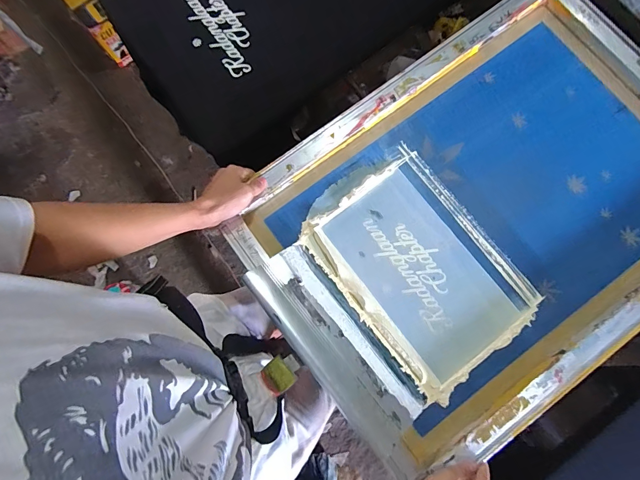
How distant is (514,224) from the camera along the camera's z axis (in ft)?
1.948

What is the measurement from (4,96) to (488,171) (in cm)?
207.5

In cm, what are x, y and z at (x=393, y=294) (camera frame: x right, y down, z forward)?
(11.7, 8.6, 58.0)

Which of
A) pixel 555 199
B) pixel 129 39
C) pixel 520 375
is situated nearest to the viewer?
pixel 520 375

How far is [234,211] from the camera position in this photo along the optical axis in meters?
0.538

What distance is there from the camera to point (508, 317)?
1.845 ft

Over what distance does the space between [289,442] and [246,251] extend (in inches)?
13.15

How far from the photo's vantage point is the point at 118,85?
1.738 meters

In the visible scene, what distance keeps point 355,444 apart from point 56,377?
1.390 meters

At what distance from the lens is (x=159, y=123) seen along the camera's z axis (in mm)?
1658

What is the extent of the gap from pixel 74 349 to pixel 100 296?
9.1 cm

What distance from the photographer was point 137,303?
0.380m

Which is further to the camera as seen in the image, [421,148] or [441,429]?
[421,148]

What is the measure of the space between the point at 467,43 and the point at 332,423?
1322mm

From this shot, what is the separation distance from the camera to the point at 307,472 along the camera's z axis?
1362 millimetres

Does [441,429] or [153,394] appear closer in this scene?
[153,394]

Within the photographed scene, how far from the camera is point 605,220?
0.584 metres

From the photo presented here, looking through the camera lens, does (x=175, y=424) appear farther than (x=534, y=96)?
No

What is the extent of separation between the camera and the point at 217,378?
0.432 meters

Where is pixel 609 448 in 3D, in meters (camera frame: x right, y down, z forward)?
(0.416, 0.299, 0.521)

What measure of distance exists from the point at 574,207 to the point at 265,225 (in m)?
0.505

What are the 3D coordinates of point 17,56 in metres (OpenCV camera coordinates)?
(-1.396, -0.848, 1.677)

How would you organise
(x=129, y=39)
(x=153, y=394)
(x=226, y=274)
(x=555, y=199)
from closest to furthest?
1. (x=153, y=394)
2. (x=555, y=199)
3. (x=129, y=39)
4. (x=226, y=274)
